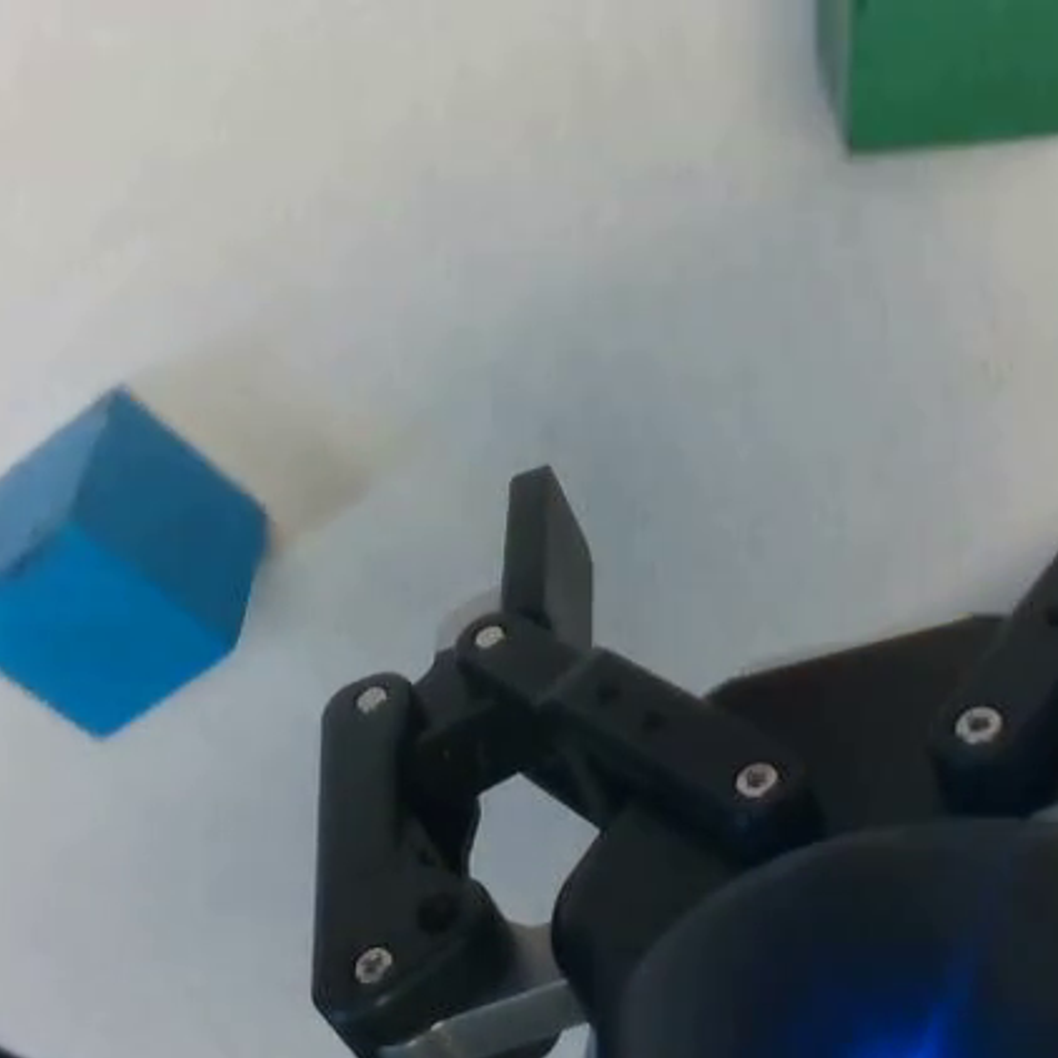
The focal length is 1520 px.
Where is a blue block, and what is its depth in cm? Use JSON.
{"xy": [111, 552], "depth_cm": 33.1}
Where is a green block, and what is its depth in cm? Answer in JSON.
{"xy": [926, 73], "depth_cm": 26.1}
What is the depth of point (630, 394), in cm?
36.3
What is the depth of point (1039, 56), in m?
0.258
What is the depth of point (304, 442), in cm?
37.2
